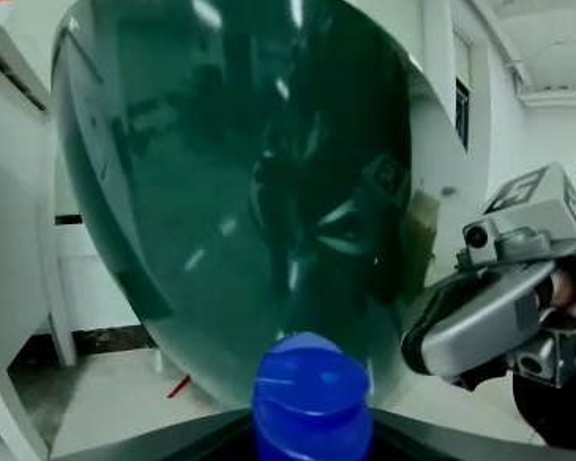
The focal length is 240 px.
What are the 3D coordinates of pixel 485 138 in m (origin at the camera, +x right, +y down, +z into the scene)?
(1.793, -0.966, 1.849)

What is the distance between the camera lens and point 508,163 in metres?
2.14

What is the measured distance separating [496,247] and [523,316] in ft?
0.25

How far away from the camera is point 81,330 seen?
0.62 metres

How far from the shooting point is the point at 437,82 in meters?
1.47

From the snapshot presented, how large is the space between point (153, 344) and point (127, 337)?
0.10 m

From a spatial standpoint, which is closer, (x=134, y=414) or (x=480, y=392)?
(x=134, y=414)

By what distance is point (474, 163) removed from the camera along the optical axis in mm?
1943

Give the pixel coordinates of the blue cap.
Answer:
[310, 436]

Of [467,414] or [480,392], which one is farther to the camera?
[480,392]

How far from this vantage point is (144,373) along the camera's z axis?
592mm

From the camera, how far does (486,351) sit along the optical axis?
0.09m

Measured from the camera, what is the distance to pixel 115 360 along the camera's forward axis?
2.067 ft

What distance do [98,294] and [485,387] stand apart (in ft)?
4.54

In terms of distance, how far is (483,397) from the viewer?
0.51 m

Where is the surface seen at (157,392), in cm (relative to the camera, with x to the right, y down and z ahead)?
(-37.7, 42.7, 51.8)

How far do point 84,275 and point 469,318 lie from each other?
93.7cm
